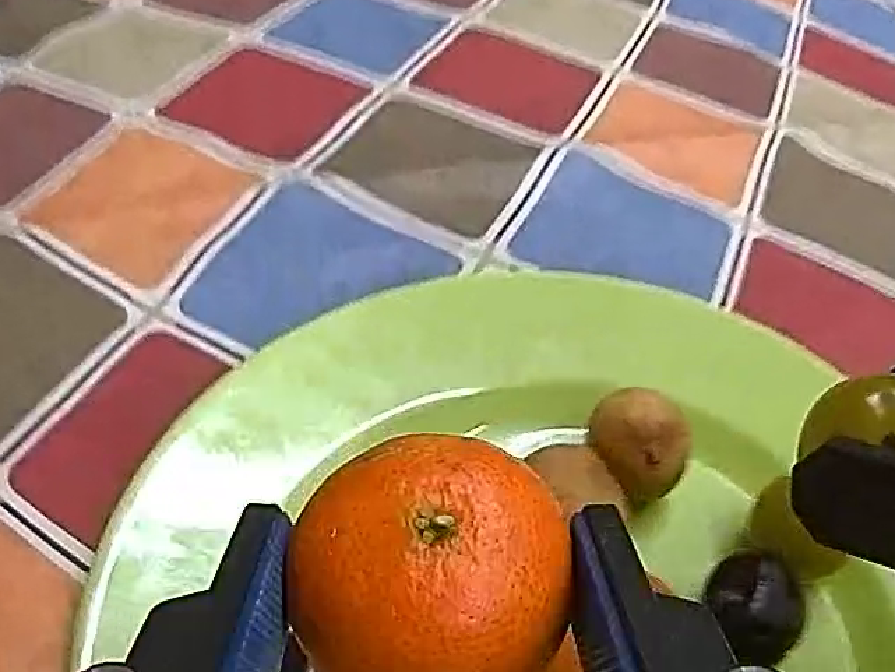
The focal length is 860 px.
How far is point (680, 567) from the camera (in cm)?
19.8
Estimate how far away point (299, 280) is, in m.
0.262
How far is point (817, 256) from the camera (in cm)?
29.6
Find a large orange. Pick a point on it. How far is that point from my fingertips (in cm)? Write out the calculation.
Where the fingertips would meet: at (427, 532), depth ≈ 13.1 cm
Large orange: at (426, 584), depth ≈ 9.5 cm
Forward = object depth - fingertip depth = 9.5 - 13.1 = -3.6 cm
Right of the fingertips ≈ 0.0 cm
Down from the fingertips ≈ -0.3 cm
Straight-line distance = √(forward² + right² + down²) = √((-3.6)² + 0.0² + (-0.3)²) = 3.6 cm
